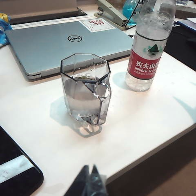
[INFO] forward gripper travel left to the mug at (86, 92): 18 centimetres
